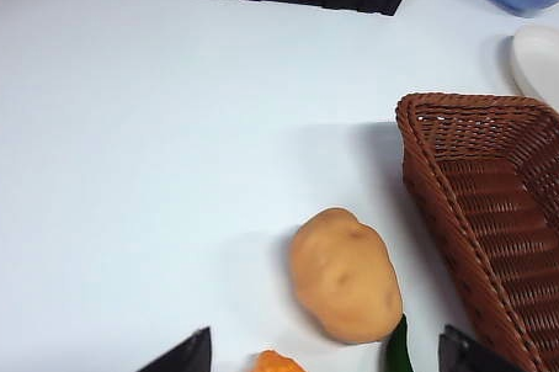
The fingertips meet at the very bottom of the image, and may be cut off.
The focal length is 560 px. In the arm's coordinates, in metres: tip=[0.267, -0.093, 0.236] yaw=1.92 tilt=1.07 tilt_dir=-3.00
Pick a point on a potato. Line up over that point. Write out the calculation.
Potato: at (345, 274)
Where the gripper would land: below the image
Error right in the image ≈ 0.069 m
Error up in the image ≈ 0.139 m
Image right, in the arm's axes = (cos(yaw), sin(yaw)) = (cos(1.92), sin(1.92)) = (-0.342, 0.940)
Image up, in the arm's axes = (-sin(yaw), cos(yaw)) = (-0.940, -0.342)
Move = error right × image right + error up × image up = 0.069 × (-0.342, 0.940) + 0.139 × (-0.940, -0.342) = (-0.154, 0.017) m
Goal = tip + move = (0.267, -0.093) + (-0.154, 0.017) = (0.113, -0.076) m
Length of the move = √((-0.154)² + 0.017²) = 0.155 m
Lined up to begin with (within 0.02 m)? 0.155 ≥ 0.02, so no
